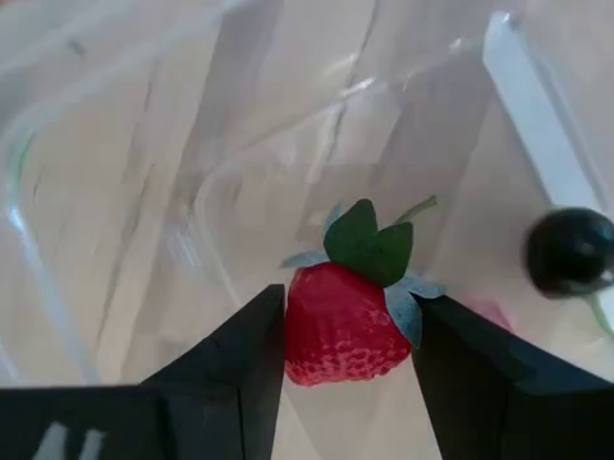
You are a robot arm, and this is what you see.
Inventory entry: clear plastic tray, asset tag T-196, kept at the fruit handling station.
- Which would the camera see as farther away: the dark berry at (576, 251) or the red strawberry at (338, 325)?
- I think the dark berry.
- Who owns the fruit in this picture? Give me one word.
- Unknown
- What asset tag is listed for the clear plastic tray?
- T-196
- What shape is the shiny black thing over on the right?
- It looks round, like a little ball.
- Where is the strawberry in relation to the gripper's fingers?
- Between the two fingers
